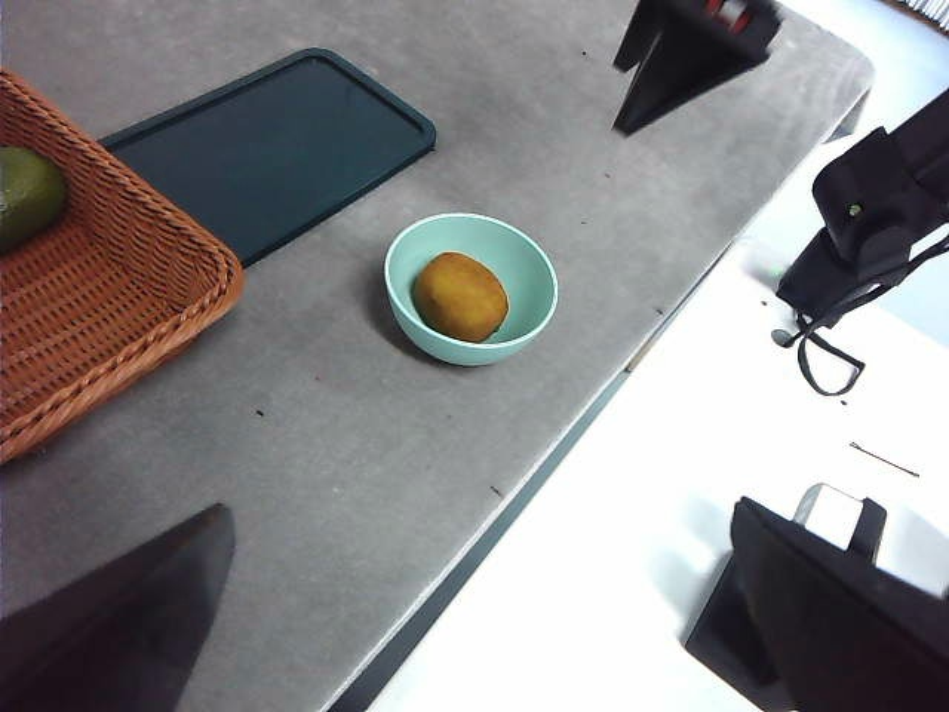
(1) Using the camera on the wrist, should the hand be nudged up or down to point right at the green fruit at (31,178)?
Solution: Up
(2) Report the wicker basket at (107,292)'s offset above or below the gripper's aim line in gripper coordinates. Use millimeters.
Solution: 45 mm down
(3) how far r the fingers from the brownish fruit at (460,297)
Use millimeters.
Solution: 347 mm
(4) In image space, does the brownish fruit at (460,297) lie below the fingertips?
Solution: No
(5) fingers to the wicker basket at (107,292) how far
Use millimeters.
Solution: 410 mm
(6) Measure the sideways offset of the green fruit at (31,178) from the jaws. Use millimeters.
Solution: 286 mm to the left
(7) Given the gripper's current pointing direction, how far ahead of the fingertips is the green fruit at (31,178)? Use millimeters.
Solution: 331 mm
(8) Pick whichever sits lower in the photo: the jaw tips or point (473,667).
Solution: Point (473,667)
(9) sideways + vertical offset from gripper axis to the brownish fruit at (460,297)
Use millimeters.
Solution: 19 mm to the left, 53 mm down
